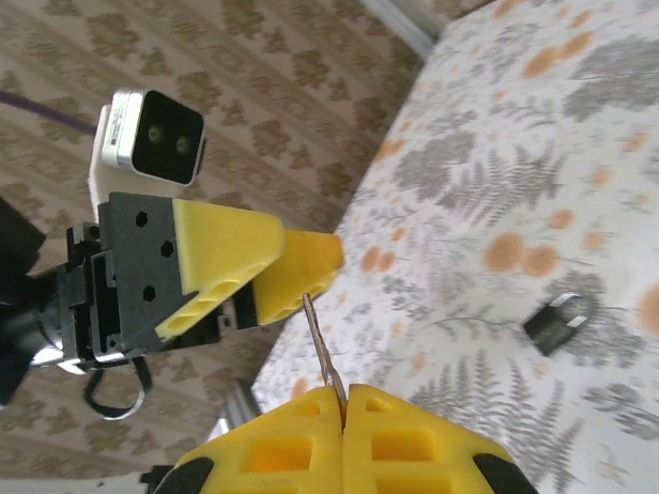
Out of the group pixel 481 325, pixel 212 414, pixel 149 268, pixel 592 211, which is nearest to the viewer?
pixel 149 268

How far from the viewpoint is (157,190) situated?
22.0 cm

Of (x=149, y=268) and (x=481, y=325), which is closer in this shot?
(x=149, y=268)

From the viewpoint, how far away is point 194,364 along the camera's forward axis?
72.8 cm

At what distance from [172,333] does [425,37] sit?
778 millimetres

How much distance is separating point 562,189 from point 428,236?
0.158 m

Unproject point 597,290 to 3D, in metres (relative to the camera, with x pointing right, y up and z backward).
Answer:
(0.190, -0.031, -0.291)

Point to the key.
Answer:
[321, 342]

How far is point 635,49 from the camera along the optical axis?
0.360 meters

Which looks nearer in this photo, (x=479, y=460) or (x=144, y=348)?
(x=479, y=460)

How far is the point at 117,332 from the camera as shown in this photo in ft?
0.552

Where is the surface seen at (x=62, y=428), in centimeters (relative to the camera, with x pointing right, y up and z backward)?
(-42.3, -28.8, -66.1)

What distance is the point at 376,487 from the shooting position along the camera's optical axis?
0.057m

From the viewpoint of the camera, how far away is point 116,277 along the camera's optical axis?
16.6cm

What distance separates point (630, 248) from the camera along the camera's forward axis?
284mm

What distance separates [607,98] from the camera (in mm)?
361

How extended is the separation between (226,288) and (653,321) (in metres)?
0.260

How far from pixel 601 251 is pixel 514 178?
5.26 inches
